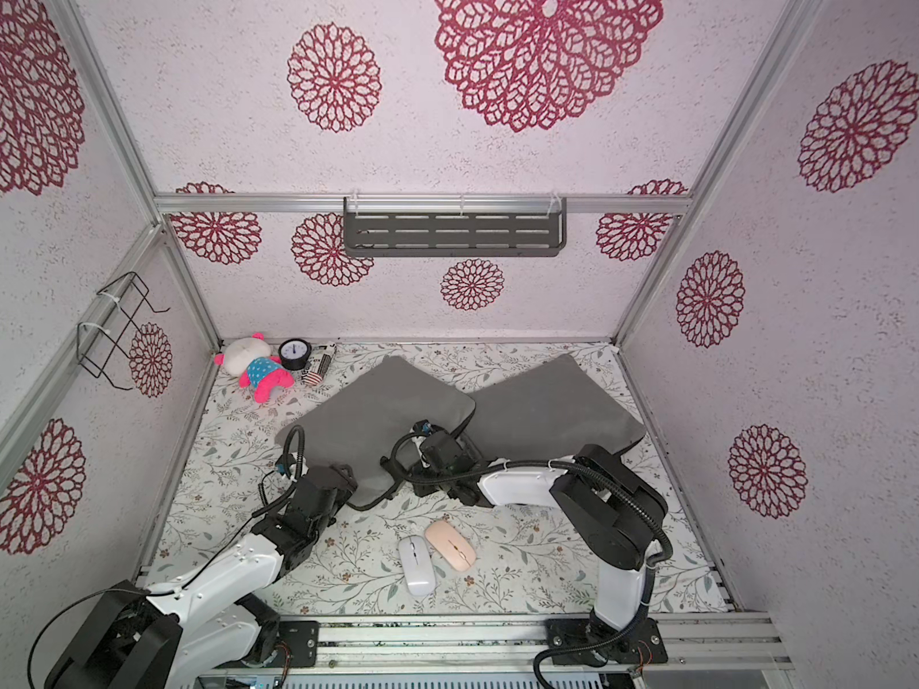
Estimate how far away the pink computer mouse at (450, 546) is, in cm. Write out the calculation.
Edge pixels: (429, 522), (471, 569)
Actual size ≈ 12.1 cm
Apparent size = √((471 − 429)² + (569 − 522)²) = 63 px
Focal length ≈ 430 px
Distance = focal length × actual size / apparent size = 430 × 12.1 / 63 = 82.6 cm
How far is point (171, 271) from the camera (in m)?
1.049
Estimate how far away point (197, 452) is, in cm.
101.0
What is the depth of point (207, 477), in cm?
97.6
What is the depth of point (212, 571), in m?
0.521
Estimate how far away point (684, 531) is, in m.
0.894
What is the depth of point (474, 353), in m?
1.220
